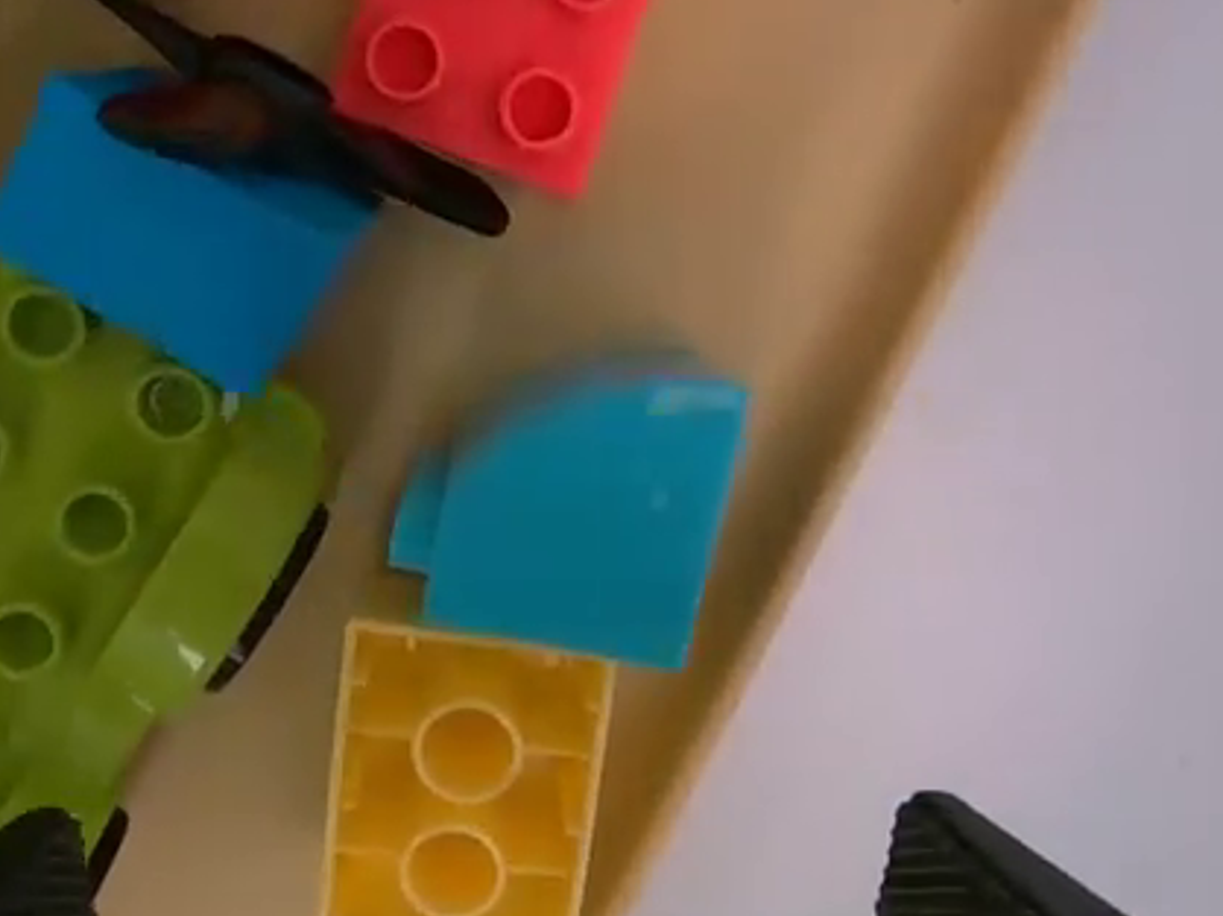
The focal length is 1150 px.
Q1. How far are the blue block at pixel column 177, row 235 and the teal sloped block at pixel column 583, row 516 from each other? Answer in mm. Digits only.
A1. 51

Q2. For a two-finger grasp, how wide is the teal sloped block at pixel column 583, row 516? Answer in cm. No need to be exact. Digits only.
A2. 4

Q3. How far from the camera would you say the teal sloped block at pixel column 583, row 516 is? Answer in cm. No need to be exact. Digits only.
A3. 12

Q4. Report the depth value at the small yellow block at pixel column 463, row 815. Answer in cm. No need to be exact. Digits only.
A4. 14

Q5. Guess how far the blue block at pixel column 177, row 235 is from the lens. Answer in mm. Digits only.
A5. 115

